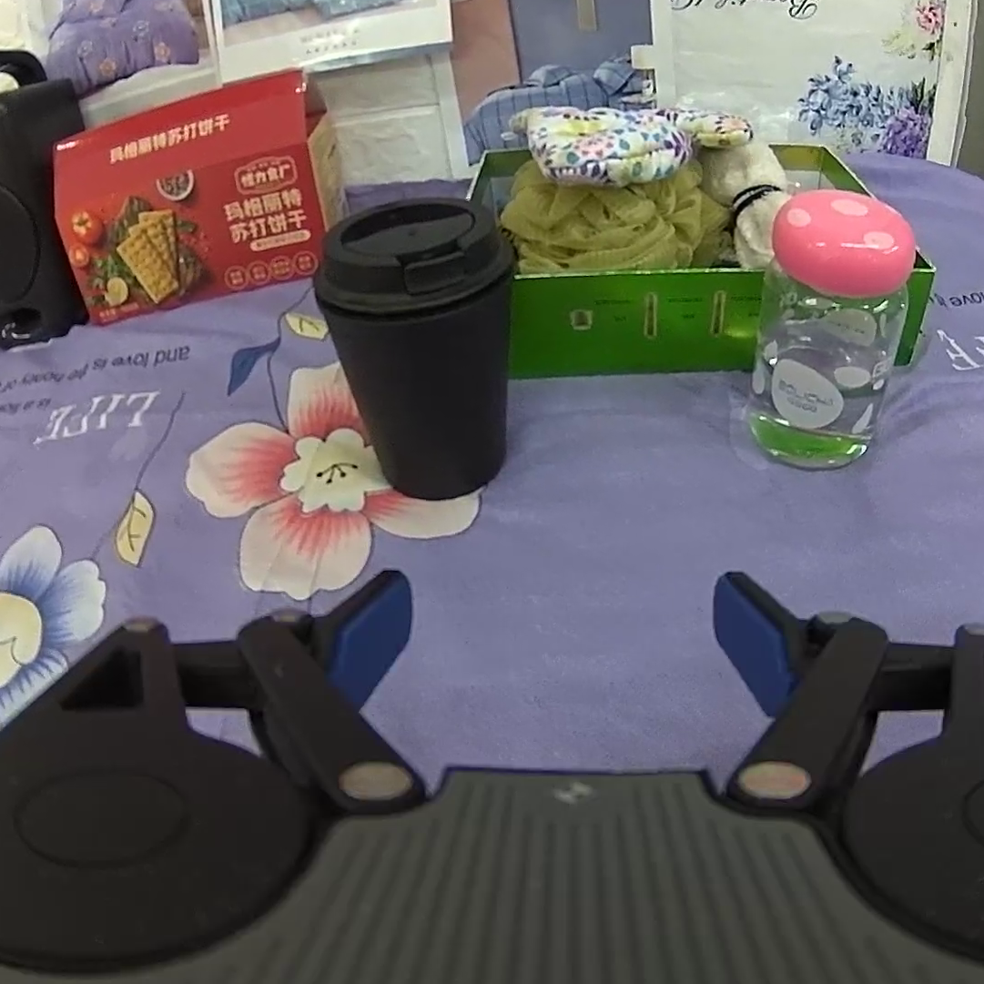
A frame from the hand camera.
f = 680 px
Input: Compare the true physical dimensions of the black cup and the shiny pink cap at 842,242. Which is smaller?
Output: shiny pink cap
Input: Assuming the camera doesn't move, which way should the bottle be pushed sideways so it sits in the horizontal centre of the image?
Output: left
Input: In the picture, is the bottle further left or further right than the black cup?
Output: right
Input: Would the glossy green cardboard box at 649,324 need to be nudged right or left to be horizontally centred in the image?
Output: left
